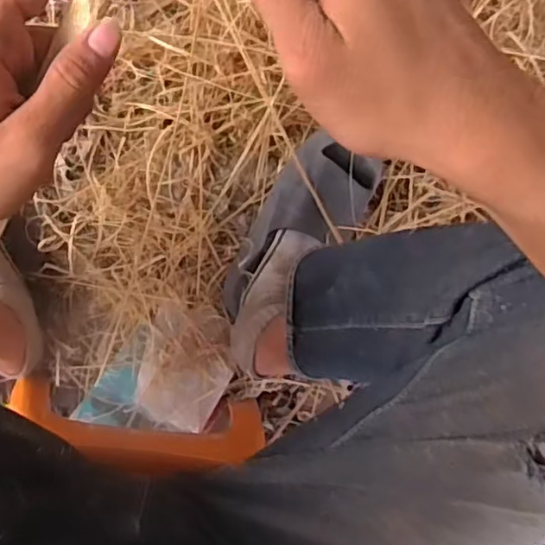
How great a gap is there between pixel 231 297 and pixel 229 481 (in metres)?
0.32

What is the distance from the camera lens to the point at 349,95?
0.23m

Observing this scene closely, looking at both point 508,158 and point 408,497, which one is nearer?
point 508,158

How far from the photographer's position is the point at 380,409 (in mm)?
434

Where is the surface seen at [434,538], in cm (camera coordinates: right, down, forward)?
(9.7, 16.3, 40.6)

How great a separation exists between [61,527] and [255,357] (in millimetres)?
336

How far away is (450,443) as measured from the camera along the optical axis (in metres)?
0.38

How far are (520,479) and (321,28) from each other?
0.27 m

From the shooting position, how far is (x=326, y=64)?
22.6 cm

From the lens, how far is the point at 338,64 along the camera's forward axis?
0.740 feet

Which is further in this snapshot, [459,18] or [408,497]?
[408,497]

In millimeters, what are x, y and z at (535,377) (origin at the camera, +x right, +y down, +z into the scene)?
(142, 56, 362)

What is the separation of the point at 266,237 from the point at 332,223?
0.282 feet

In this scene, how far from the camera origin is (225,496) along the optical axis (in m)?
0.50

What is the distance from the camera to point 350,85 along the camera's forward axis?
23.0 cm

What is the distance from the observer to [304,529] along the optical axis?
0.45 meters

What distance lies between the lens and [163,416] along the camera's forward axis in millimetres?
762

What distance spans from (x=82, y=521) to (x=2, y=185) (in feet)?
0.98

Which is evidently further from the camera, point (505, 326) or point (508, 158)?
point (505, 326)

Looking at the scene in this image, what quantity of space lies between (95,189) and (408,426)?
45.7 cm

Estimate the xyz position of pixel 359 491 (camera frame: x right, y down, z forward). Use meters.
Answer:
(0.054, 0.142, 0.421)
